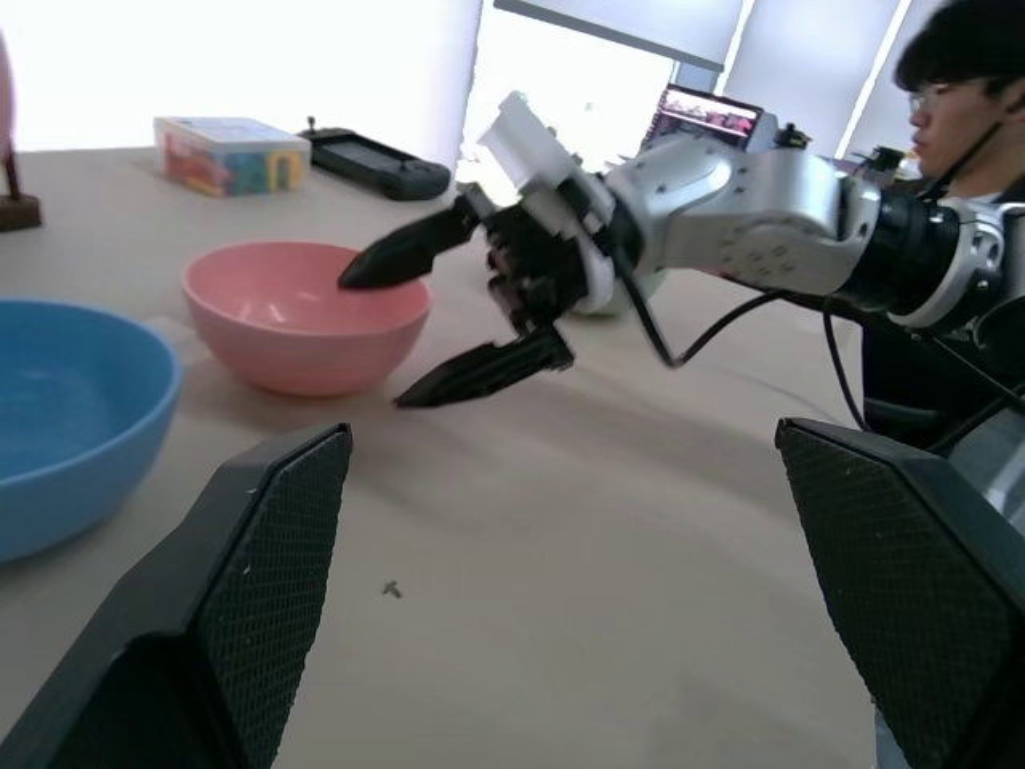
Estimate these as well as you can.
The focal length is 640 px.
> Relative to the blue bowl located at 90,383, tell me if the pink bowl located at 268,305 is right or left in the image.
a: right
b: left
a
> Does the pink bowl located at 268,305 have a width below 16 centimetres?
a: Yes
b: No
a
